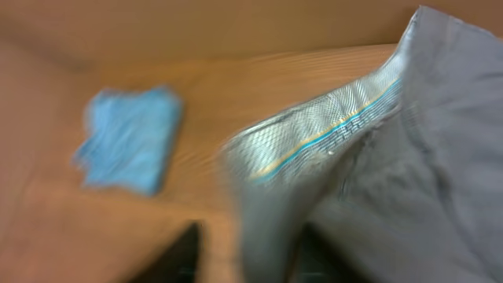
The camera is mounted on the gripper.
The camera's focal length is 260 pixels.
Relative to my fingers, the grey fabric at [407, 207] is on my right.
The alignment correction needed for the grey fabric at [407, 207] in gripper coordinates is 0.25 metres right and 0.19 metres down.
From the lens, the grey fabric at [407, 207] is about 0.40 metres away.
